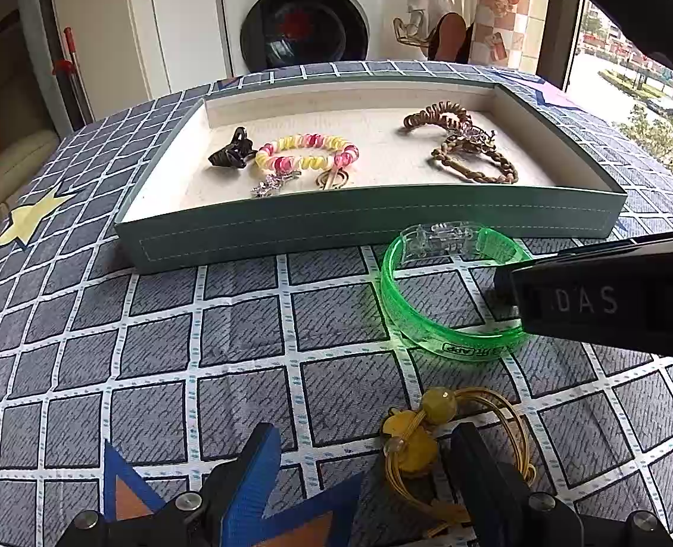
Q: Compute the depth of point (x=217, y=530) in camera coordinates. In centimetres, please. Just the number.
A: 5.9
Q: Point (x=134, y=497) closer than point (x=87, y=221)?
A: yes
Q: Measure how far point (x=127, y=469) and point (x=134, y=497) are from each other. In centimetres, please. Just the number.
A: 1.3
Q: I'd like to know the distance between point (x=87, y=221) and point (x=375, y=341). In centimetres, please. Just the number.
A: 24.7
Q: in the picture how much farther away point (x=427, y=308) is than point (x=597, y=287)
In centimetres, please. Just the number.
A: 9.8
